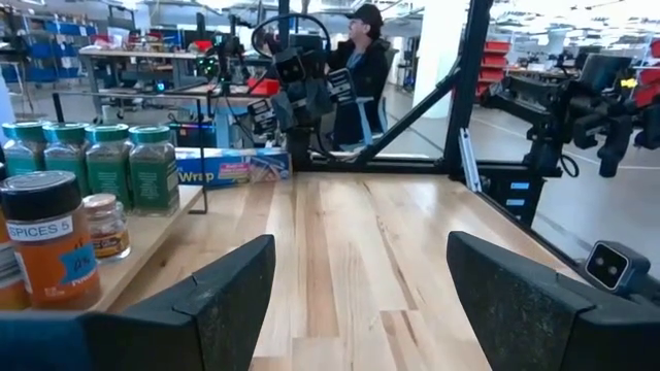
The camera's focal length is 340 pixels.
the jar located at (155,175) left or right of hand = Left.
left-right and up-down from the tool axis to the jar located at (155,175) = Left by 22.3 cm; down by 6.6 cm.
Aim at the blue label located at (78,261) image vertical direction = Down.
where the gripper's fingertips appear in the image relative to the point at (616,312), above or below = Above.
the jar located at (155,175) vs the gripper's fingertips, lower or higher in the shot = Higher.
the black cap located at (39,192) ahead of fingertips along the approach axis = 11.0 cm.
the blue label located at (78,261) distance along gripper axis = 12.0 cm.
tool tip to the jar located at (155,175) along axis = 28.2 cm.
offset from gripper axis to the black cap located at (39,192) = Left by 20.7 cm; down by 2.2 cm.
